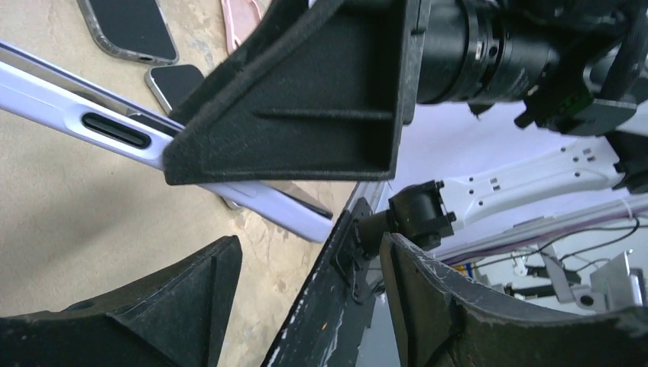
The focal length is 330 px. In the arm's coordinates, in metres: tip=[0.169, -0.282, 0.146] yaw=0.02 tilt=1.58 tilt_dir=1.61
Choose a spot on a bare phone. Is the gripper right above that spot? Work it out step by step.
Bare phone: at (174, 80)
Going straight down, the gripper lands at: (311, 242)
Gap right in the picture ≈ -0.055 m
Gap up in the picture ≈ 0.192 m
Picture right, in the arm's axes = (cos(yaw), sin(yaw)) = (cos(0.02), sin(0.02)) = (1.000, 0.020)
Picture up, in the arm's axes = (-sin(yaw), cos(yaw)) = (-0.020, 1.000)
Move = gap right × picture right + gap up × picture up = -0.055 × (1.000, 0.020) + 0.192 × (-0.020, 1.000) = (-0.059, 0.191) m
Goal = tip + move = (0.169, -0.282) + (-0.059, 0.191) = (0.110, -0.091) m
Distance to move = √((-0.059)² + 0.191²) = 0.200 m
Lined up (within 0.02 m)? 0.200 ≥ 0.02, so no
